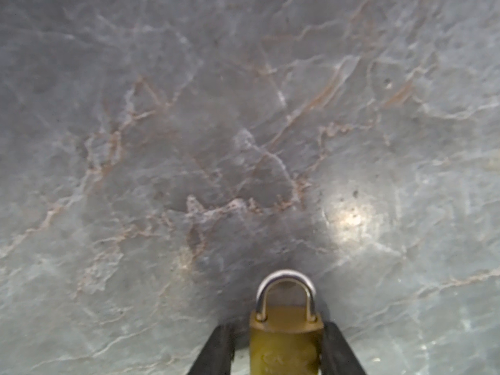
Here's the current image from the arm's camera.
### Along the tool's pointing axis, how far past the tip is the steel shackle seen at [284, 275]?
~0.7 cm

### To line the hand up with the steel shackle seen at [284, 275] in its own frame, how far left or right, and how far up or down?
0.6 cm right; 2.3 cm up

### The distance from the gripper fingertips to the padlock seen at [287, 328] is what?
~1.2 cm

